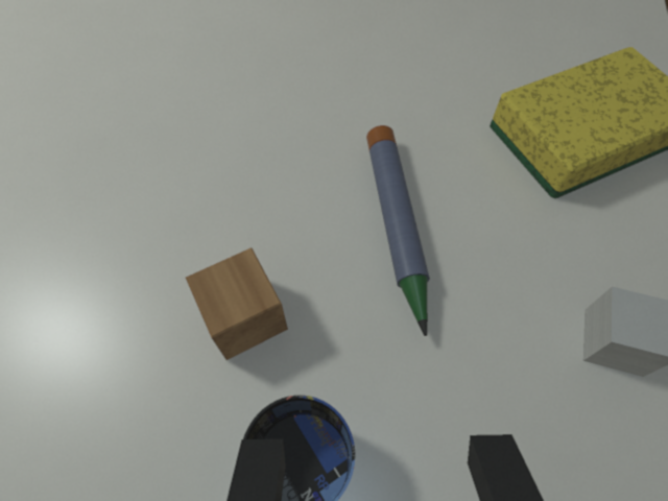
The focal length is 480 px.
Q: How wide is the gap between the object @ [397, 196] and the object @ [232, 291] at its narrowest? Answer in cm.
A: 6.0
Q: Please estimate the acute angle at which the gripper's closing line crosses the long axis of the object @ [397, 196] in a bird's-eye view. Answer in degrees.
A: 84
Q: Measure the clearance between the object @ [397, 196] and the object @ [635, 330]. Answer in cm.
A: 7.8
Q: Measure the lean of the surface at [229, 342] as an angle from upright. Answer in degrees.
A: 0
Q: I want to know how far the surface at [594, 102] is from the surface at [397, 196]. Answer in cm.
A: 13.6
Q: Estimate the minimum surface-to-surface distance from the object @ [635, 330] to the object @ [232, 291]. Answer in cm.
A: 14.8
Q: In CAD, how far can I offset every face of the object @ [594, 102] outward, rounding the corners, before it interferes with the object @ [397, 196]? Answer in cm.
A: 6.6
